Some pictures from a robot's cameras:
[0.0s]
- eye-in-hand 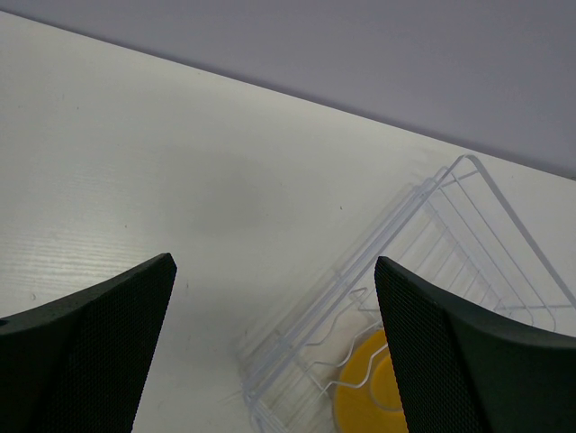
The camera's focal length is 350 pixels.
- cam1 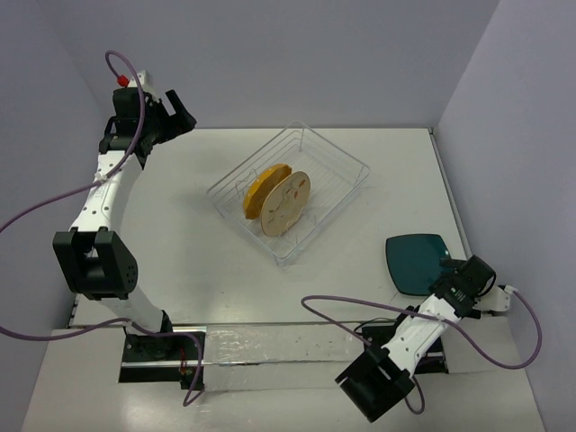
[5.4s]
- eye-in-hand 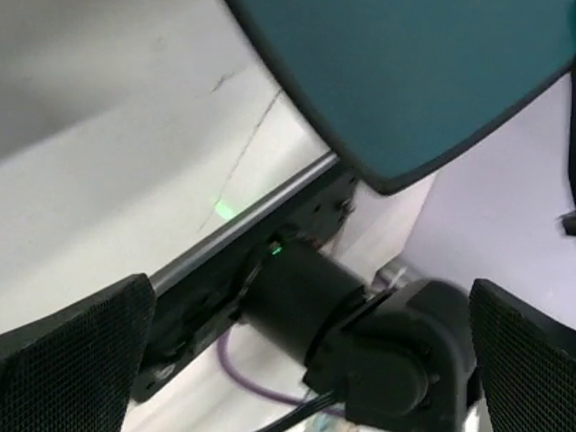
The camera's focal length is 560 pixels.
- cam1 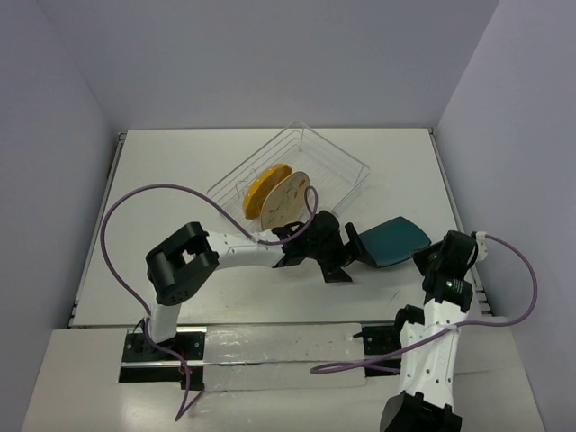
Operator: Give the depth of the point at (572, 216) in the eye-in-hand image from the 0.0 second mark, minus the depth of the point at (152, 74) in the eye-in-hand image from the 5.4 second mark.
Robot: 506 mm
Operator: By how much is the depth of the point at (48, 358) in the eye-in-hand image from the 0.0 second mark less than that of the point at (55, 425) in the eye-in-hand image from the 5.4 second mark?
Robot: 30 mm
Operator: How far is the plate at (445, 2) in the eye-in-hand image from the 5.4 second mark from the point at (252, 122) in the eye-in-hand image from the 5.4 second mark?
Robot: about 118 mm
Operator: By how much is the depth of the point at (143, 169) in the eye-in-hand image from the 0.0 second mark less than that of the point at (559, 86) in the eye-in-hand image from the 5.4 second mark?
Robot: 69 mm
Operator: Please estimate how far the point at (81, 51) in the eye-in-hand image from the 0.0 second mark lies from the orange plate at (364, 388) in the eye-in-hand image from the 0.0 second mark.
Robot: about 471 mm
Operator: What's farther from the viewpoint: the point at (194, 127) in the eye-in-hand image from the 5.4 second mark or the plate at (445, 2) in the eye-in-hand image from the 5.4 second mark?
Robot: the point at (194, 127) in the eye-in-hand image from the 5.4 second mark
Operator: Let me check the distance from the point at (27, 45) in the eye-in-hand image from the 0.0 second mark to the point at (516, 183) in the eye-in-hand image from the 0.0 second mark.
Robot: about 754 mm
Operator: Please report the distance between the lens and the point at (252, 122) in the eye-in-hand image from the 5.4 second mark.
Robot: about 259 mm
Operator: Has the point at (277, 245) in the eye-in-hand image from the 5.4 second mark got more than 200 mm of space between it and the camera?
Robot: yep
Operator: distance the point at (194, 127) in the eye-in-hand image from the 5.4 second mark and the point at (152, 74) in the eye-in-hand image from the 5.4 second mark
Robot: about 38 mm
